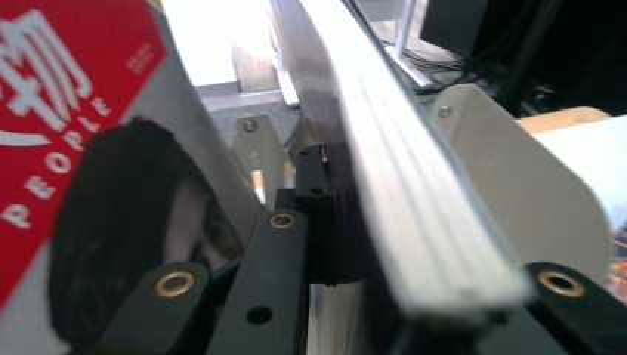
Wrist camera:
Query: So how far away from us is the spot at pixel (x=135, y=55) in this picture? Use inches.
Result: 5.4
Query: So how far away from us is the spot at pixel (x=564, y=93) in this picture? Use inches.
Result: 56.1
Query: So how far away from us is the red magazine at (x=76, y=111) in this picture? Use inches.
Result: 4.1
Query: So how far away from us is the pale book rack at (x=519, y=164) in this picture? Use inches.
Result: 7.4
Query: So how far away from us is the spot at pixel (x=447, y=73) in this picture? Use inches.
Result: 77.0
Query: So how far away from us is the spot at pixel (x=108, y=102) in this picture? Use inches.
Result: 4.7
